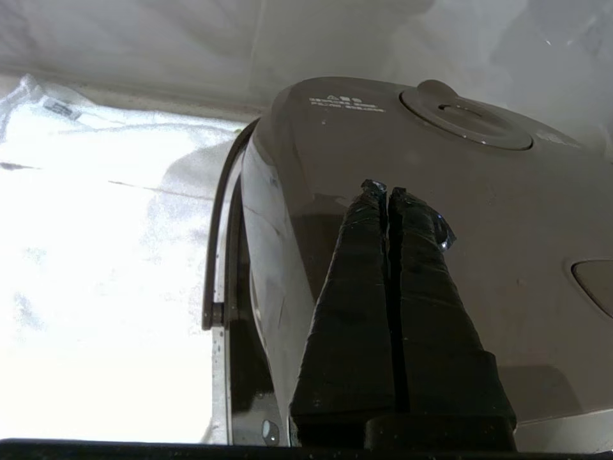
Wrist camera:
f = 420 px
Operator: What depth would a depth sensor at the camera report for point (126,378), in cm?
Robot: 37.5 cm
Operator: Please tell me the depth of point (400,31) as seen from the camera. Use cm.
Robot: 42.5 cm
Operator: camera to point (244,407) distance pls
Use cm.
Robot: 25.1 cm
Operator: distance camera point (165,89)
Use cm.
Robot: 46.4 cm
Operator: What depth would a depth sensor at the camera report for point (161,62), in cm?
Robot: 43.5 cm
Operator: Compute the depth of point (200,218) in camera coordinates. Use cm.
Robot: 45.3 cm
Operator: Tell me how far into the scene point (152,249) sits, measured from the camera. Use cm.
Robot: 43.0 cm
